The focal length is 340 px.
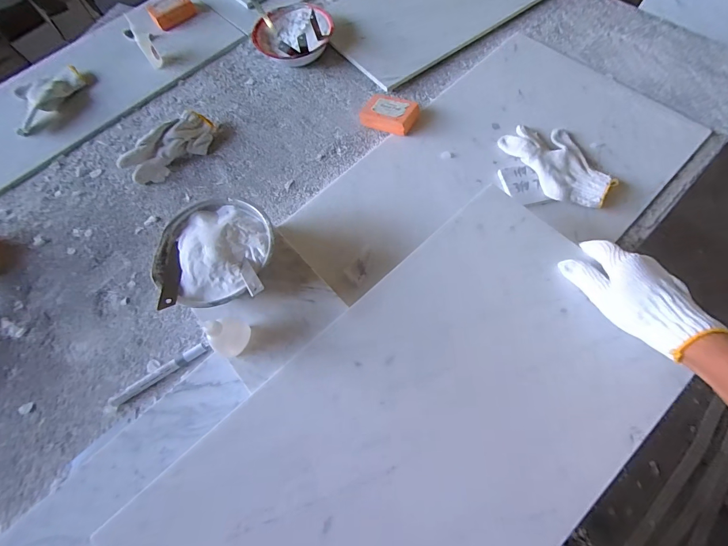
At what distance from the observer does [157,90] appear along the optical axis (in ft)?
2.305

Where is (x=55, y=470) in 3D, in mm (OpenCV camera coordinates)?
(-409, 261, 449)

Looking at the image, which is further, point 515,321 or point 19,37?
point 19,37

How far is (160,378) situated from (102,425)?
0.096m

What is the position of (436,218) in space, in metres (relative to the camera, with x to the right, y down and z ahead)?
(0.119, -0.089, 0.552)

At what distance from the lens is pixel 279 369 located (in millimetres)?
392

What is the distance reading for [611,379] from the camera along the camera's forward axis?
1.207 feet

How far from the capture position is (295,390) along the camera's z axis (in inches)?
14.93

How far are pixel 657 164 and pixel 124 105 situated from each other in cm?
99.3

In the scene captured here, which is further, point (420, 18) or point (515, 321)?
point (420, 18)

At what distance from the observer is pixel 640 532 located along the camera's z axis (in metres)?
1.027

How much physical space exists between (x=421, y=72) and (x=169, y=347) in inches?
26.71

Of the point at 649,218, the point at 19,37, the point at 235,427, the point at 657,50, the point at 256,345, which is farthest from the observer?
the point at 19,37

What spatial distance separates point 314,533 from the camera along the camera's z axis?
0.328 m

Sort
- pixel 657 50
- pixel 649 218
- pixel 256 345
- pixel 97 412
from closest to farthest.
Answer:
pixel 256 345
pixel 97 412
pixel 649 218
pixel 657 50

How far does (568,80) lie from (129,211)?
2.731 ft

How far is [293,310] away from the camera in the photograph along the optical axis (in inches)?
16.81

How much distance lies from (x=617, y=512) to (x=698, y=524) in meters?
0.224

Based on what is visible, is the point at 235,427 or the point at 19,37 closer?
the point at 235,427

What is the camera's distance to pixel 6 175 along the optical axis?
62.7 cm

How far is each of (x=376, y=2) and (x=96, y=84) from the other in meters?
0.626

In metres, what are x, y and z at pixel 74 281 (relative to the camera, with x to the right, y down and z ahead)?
(-0.474, 0.015, 0.556)

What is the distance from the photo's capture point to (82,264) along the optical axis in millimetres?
562
